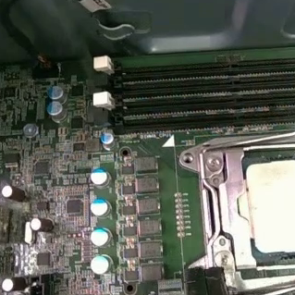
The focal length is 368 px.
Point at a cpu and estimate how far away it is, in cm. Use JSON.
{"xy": [292, 201], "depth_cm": 17.9}
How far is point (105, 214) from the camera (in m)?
0.18
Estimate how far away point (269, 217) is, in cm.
17.6
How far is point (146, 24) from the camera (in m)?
0.19
